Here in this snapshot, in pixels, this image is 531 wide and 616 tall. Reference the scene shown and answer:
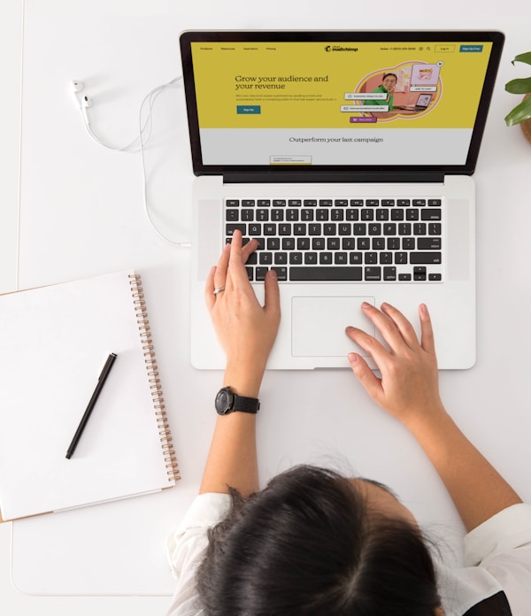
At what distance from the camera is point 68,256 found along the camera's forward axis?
2.93 ft

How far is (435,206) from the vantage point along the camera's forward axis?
86cm

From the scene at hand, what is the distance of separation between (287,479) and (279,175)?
424 millimetres

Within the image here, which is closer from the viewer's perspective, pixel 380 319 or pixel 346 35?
pixel 346 35

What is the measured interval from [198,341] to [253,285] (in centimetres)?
11

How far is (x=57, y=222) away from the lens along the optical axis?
0.90 m

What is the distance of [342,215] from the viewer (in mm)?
866

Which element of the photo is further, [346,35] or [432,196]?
[432,196]

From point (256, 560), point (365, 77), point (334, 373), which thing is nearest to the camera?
point (256, 560)

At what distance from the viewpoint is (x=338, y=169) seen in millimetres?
857

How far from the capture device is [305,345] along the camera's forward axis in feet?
2.81

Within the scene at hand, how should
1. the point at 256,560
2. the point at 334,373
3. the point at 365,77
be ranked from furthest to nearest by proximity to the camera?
1. the point at 334,373
2. the point at 365,77
3. the point at 256,560

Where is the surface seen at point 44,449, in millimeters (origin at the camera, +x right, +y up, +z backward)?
(-308, -197, -848)

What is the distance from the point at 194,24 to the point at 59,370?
55cm

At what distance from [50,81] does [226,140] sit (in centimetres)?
31

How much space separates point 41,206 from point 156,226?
17 cm

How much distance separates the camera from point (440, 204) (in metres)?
0.86

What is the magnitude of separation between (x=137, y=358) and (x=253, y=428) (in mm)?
192

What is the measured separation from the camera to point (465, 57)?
71 centimetres

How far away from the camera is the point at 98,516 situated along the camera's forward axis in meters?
0.85

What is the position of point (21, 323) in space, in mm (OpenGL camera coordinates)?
(-347, -22, -865)

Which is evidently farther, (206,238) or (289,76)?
(206,238)

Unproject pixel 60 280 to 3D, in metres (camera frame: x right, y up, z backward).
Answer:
(-0.30, 0.04, -0.89)
